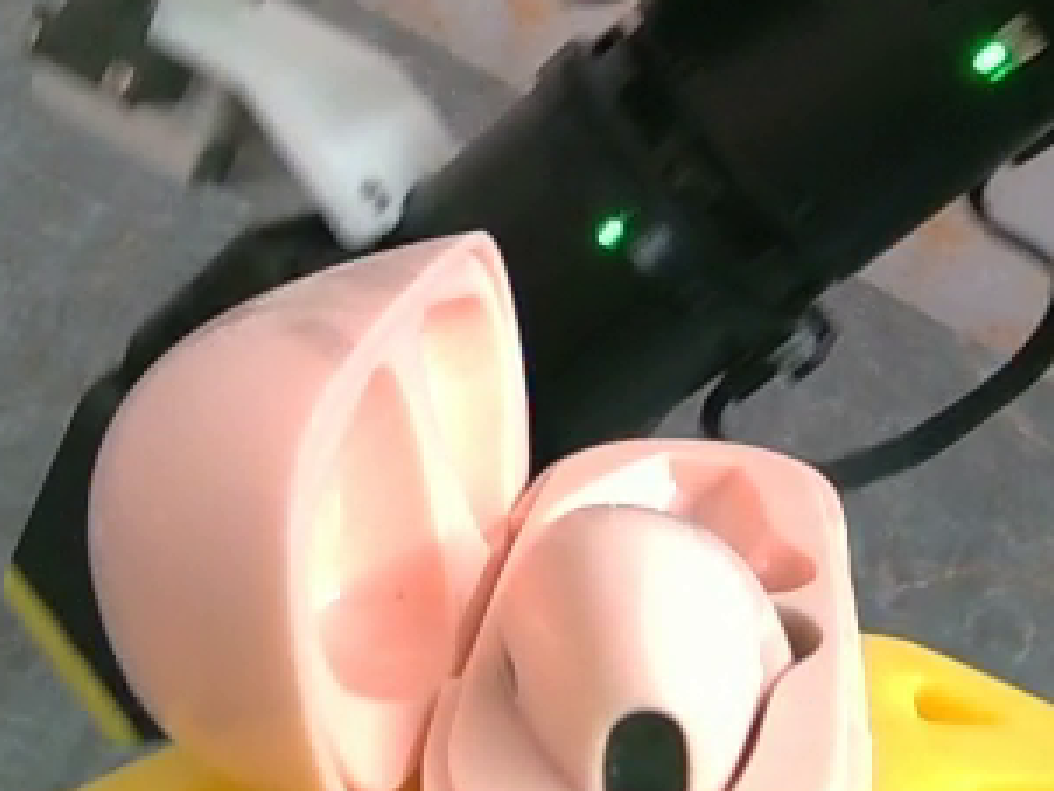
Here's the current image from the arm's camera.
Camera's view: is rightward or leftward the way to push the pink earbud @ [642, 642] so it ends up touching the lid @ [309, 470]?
Leftward.
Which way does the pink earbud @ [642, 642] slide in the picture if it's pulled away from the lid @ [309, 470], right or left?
Right.
